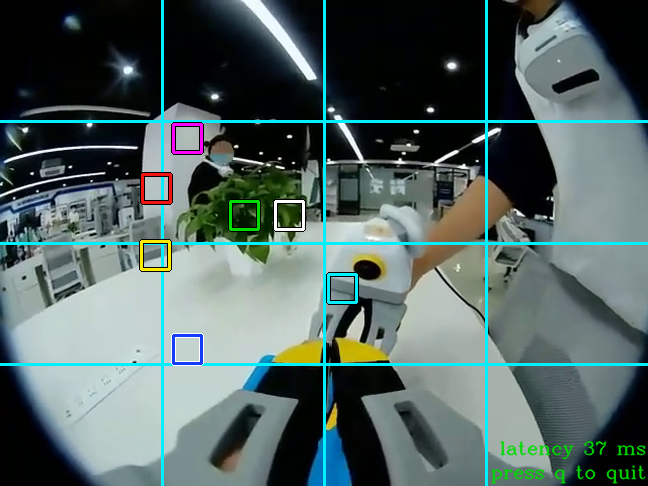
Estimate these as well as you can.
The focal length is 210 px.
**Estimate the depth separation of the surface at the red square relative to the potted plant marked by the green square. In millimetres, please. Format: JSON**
{"result_mm": 1817}

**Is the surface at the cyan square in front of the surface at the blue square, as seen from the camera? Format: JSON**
{"result": true}

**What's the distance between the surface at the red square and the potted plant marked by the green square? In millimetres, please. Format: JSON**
{"result_mm": 3056}

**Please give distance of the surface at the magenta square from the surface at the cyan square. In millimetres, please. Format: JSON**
{"result_mm": 3498}

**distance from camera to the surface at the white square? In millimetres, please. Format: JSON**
{"result_mm": 586}

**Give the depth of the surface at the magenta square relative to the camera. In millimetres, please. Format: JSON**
{"result_mm": 2430}

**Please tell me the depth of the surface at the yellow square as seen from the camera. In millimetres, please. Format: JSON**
{"result_mm": 1877}

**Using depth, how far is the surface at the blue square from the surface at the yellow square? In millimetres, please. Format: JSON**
{"result_mm": 2382}

